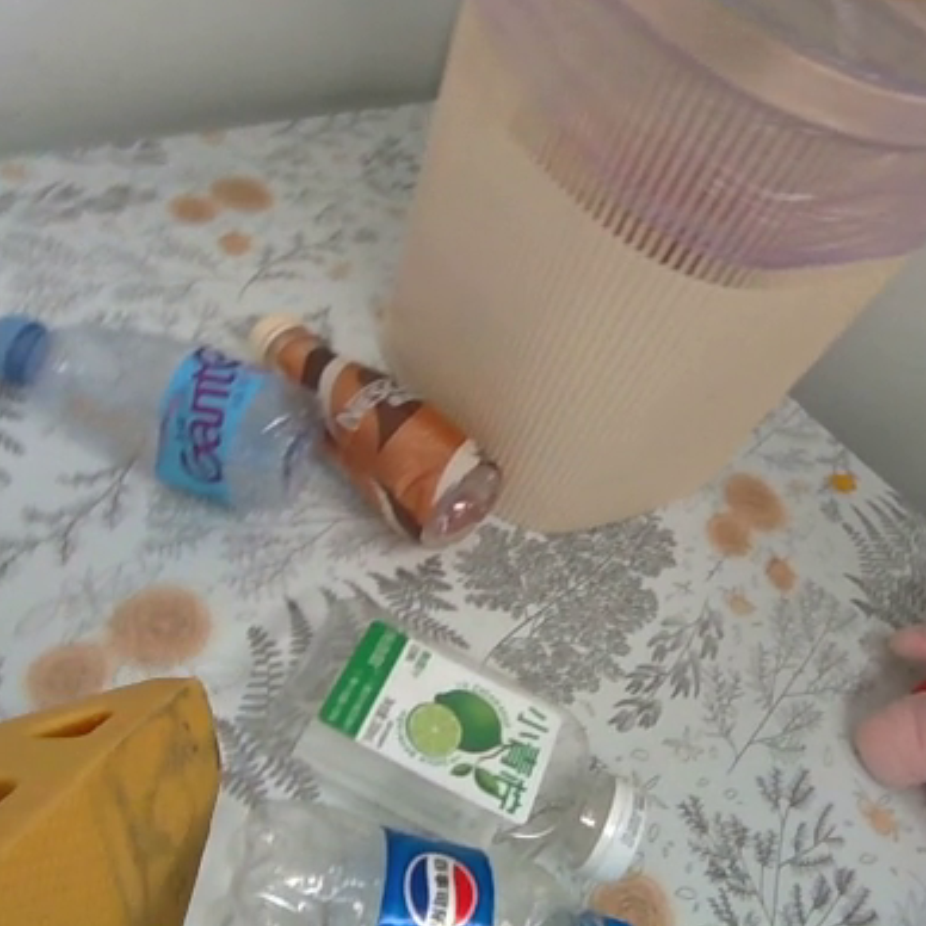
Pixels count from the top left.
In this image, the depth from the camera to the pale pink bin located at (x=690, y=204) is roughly 368 mm.
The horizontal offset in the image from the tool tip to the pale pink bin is 46 mm to the right.
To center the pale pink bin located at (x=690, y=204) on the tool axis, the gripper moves 46 mm to the right and 27 mm down.
